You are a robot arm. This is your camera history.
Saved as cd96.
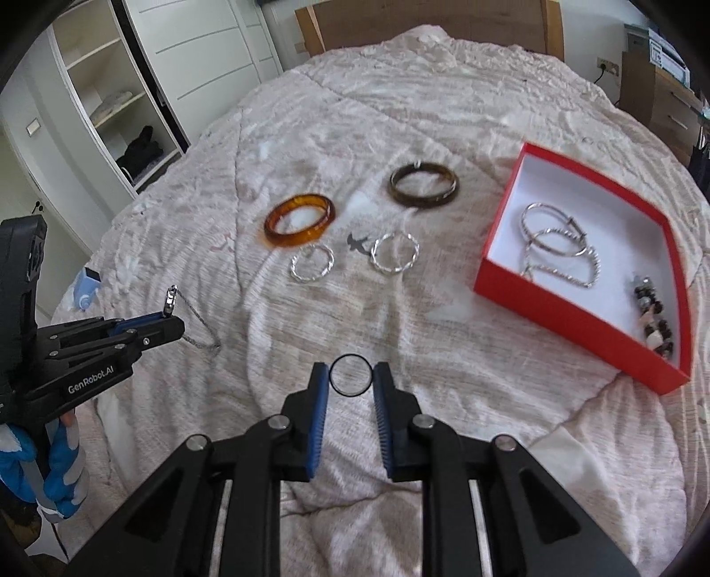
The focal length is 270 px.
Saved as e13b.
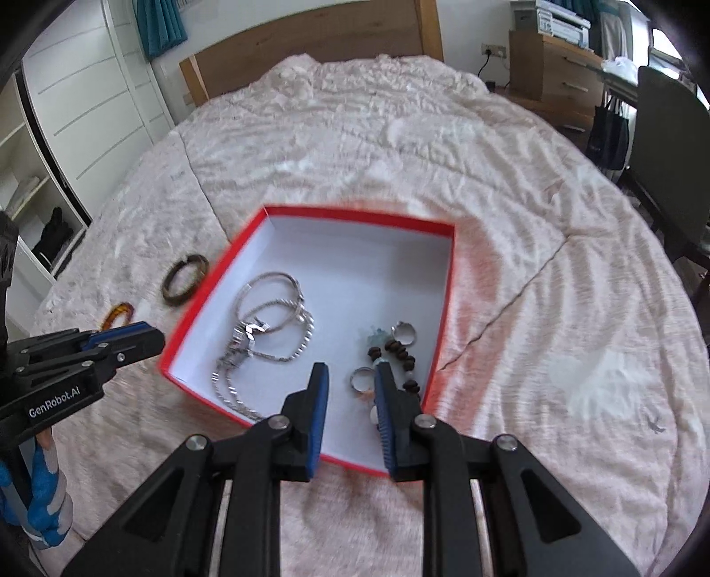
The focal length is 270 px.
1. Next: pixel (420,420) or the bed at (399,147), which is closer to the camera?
Pixel (420,420).
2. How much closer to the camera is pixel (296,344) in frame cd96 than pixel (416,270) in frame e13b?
4.9 centimetres.
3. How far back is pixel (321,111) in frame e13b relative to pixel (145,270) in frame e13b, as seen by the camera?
Approximately 29.3 centimetres.
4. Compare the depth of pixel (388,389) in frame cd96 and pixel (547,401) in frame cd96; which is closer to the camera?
Pixel (388,389) in frame cd96.
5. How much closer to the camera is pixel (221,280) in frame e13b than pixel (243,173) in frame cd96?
14.3 centimetres.
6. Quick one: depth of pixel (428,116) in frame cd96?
Approximately 36.6 centimetres.
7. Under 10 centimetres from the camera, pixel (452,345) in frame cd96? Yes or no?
No.
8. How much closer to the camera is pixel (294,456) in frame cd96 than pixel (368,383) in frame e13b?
12.7 centimetres.
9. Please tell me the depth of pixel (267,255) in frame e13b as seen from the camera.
Approximately 28.4 centimetres.
